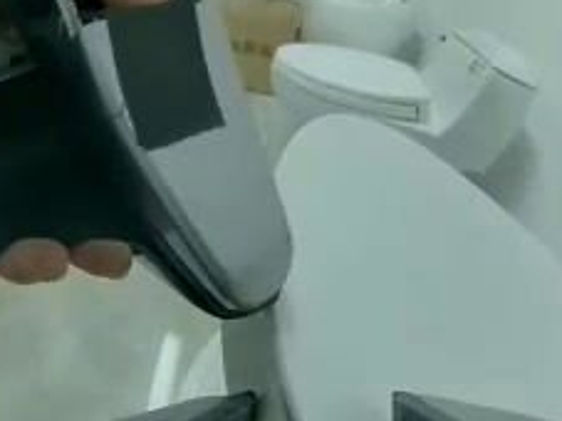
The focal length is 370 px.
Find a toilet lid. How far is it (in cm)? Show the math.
Position in the image: (352, 78)
Opposite edges: (275, 57), (426, 98)
Apparent size = sqrt((426 - 275)^2 + (98 - 57)^2) = 156 px
Actual size: about 43.8 cm
Distance = focal length * actual size / apparent size = 370 * 43.8 / 156 = 103.9 cm
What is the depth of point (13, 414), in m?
0.545
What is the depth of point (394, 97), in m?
0.978
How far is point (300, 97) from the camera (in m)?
1.002
